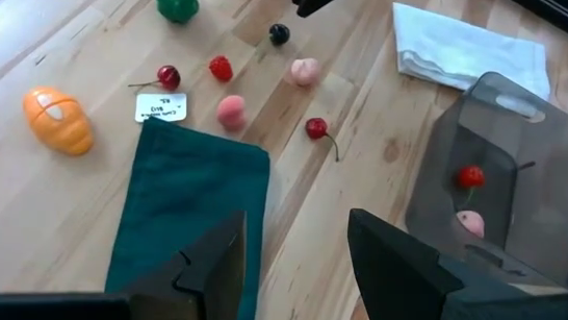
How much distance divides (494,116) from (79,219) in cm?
46.7

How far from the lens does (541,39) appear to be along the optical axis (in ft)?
1.903

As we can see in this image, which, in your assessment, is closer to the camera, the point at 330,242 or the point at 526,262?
the point at 330,242

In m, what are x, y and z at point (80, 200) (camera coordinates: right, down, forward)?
(-0.178, 0.036, 0.287)

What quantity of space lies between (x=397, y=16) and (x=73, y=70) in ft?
1.373

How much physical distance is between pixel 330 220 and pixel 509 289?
28.5 cm

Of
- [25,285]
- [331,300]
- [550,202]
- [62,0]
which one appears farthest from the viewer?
[550,202]

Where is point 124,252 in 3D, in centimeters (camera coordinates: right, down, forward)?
(-13.2, 7.6, 27.1)

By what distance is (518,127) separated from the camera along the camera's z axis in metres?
0.420

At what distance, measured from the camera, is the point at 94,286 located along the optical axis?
0.867ft

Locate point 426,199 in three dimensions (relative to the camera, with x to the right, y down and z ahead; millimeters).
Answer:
(142, 40, 342)

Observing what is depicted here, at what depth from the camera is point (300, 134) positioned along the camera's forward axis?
1.230 feet

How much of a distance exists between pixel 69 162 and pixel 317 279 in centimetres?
25.3

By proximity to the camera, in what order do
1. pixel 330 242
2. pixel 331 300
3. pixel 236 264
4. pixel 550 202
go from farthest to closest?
pixel 550 202 → pixel 330 242 → pixel 331 300 → pixel 236 264

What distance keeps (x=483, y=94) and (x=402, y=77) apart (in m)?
0.099

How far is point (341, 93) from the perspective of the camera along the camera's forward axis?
415 mm

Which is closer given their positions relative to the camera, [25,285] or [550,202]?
[25,285]

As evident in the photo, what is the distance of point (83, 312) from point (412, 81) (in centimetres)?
47.9

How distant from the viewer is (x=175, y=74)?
13.52 inches

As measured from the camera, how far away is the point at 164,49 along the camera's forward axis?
0.371m

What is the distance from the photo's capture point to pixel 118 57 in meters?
0.351

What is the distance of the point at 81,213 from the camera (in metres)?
0.283

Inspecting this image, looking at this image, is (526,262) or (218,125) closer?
(218,125)
